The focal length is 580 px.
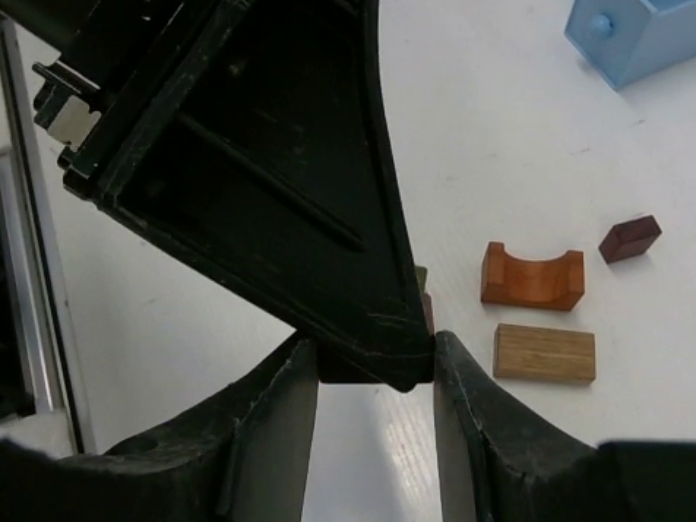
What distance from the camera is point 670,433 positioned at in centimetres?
32.3

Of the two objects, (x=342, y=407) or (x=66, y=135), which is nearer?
(x=66, y=135)

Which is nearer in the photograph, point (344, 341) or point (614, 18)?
point (344, 341)

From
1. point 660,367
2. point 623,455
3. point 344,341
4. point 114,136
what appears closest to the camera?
point 623,455

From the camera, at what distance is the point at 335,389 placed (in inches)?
13.74

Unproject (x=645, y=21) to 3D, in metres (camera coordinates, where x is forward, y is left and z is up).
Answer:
(0.384, -0.208, 0.168)

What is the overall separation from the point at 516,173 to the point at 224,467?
14.92 inches

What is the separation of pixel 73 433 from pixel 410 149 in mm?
288

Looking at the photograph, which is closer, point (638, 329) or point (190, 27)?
point (190, 27)

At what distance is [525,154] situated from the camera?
0.419 metres

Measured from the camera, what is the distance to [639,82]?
17.50 inches

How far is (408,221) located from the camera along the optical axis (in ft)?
1.312

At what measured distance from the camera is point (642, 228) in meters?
0.353

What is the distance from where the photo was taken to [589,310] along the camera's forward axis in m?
0.361

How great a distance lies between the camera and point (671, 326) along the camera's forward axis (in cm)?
35.2

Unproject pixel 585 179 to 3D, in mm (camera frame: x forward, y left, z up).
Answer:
(407, -174, 60)

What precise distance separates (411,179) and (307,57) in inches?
11.67

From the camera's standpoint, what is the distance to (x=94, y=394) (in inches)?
14.10

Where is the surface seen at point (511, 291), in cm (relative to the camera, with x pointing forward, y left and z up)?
(35.6, -10.3, -1.9)

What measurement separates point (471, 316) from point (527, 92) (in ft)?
0.650

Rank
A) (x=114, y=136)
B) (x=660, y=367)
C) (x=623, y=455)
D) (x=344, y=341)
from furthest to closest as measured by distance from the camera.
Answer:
1. (x=660, y=367)
2. (x=344, y=341)
3. (x=114, y=136)
4. (x=623, y=455)

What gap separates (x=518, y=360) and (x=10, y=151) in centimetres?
39.0

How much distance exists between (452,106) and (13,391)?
35.3 centimetres
